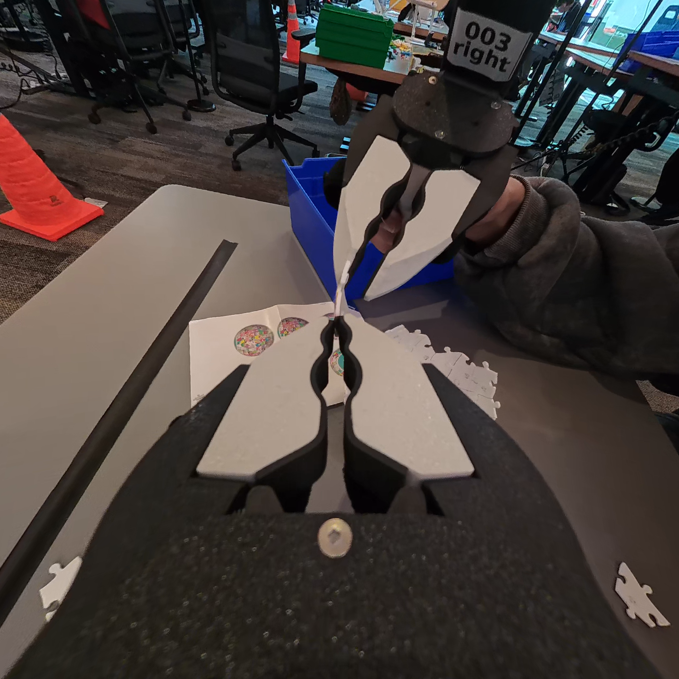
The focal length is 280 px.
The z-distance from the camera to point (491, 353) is 0.373m.
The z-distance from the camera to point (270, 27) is 1.428m.
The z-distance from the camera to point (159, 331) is 0.326m.
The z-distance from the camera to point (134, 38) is 1.854m.
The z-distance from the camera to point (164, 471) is 0.063m.
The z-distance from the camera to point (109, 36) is 1.765m.
